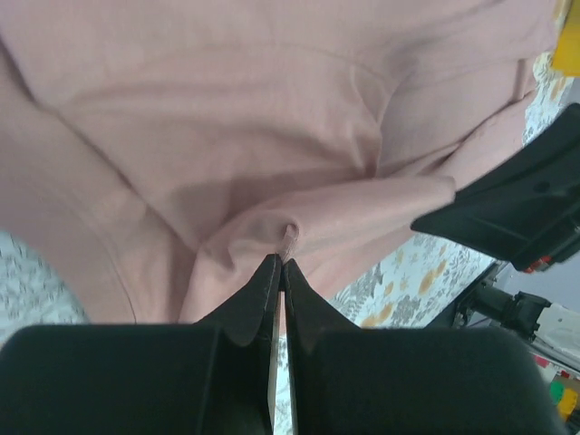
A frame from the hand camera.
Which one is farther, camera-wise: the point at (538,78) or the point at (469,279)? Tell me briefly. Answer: The point at (469,279) is further.
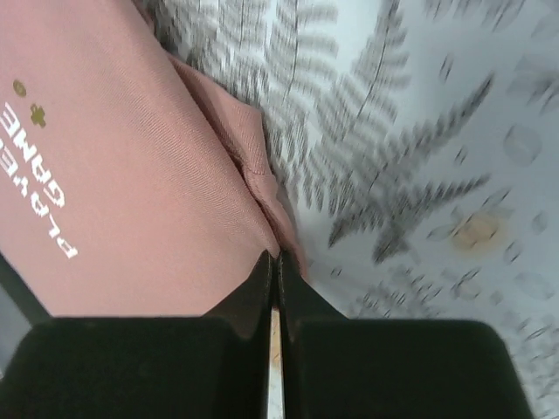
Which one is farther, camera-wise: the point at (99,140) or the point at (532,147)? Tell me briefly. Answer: The point at (99,140) is further.
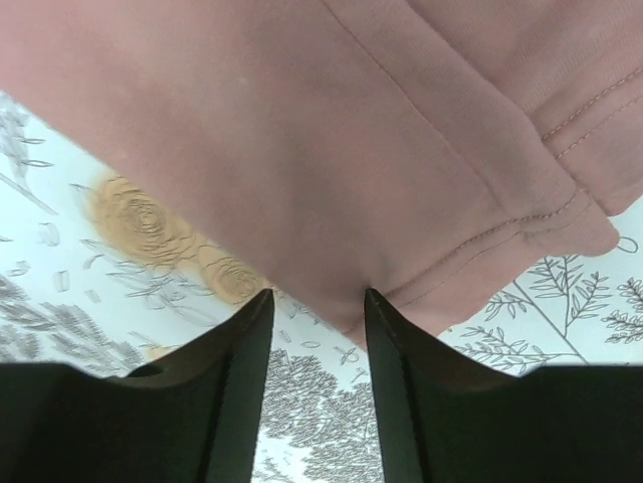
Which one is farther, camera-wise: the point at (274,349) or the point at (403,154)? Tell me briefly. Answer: The point at (274,349) is further.
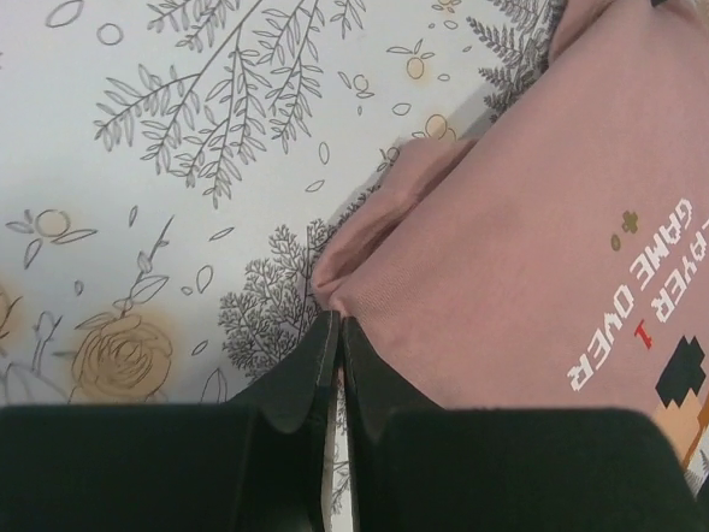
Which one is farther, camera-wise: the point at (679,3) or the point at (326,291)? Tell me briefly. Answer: The point at (679,3) is further.
